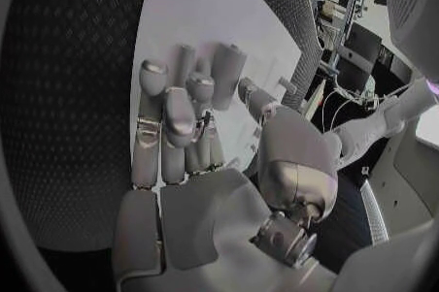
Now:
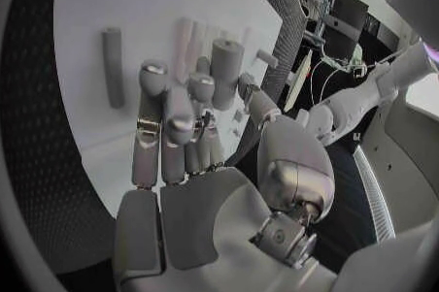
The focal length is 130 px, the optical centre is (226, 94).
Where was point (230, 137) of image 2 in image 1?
[247, 151]
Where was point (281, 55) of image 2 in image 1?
[297, 83]
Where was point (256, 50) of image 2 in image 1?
[279, 77]
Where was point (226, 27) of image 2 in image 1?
[259, 56]
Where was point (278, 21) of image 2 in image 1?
[297, 52]
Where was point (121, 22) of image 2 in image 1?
[191, 40]
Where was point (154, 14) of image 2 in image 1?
[214, 39]
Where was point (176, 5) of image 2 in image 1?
[229, 35]
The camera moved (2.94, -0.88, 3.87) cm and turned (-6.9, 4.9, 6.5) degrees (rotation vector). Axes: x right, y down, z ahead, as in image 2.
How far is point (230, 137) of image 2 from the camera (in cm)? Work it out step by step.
Same point in image 1: (247, 151)
Lens distortion: too large to triangulate
Depth ≈ 34.2 cm
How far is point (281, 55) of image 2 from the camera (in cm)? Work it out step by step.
Same point in image 1: (297, 83)
Lens distortion: too large to triangulate
Depth ≈ 41.1 cm
